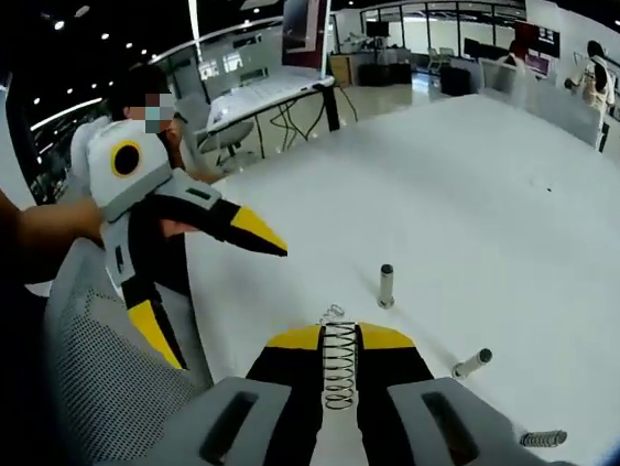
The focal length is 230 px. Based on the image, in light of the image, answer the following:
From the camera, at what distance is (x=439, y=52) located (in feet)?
11.935

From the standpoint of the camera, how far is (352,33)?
13.174 ft

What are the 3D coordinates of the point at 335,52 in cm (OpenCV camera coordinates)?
(50.6, -440.8, 445.1)

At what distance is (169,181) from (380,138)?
455 millimetres

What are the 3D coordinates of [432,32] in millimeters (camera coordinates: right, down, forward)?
(2755, -4753, 3396)

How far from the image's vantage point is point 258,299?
0.852ft

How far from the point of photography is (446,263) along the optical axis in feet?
0.763

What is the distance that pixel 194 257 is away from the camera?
33.5 cm

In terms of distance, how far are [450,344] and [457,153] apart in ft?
1.259

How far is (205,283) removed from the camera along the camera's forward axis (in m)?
0.293

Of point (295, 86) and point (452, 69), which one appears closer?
point (295, 86)

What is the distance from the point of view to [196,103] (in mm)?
1777

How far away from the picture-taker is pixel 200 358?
0.224 meters

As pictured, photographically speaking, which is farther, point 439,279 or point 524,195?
point 524,195

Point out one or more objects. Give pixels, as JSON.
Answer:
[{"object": "spring", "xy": [341, 364]}]

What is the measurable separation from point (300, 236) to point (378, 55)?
5470mm

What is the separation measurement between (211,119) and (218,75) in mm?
5540

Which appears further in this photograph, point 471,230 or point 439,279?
point 471,230
